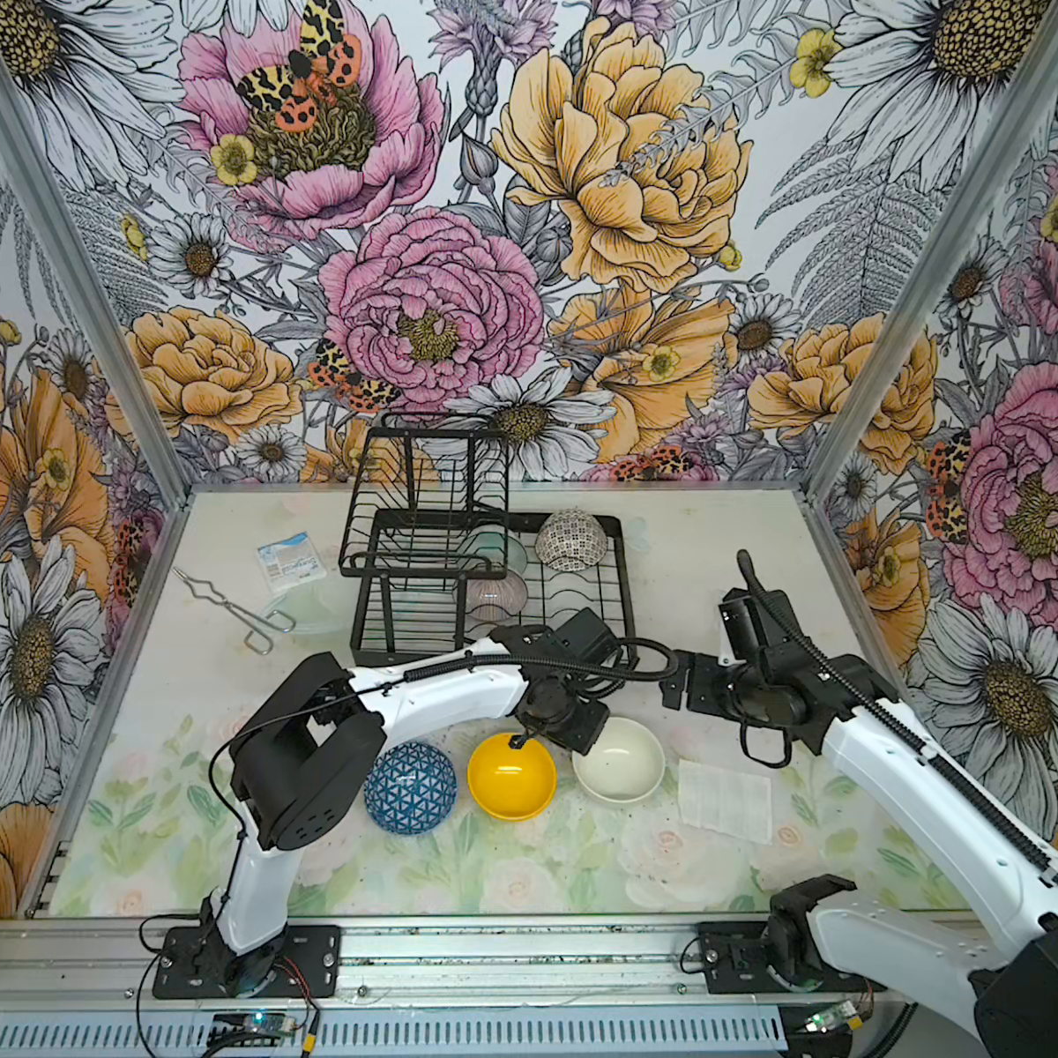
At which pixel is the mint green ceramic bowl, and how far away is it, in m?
(495, 547), 0.818 m
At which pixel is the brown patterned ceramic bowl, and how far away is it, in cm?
(569, 540), 112.0 cm
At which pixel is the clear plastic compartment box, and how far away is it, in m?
(726, 801), 0.872 m
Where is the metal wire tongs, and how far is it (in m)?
(259, 628), 1.048 m
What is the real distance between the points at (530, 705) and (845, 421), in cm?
84.2
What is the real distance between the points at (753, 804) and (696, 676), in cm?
25.6
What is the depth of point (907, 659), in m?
1.031
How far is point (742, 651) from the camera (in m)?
0.657
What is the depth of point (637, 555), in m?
1.146
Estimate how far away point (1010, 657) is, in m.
0.837
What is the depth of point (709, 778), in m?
0.892
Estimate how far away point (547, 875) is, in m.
0.820
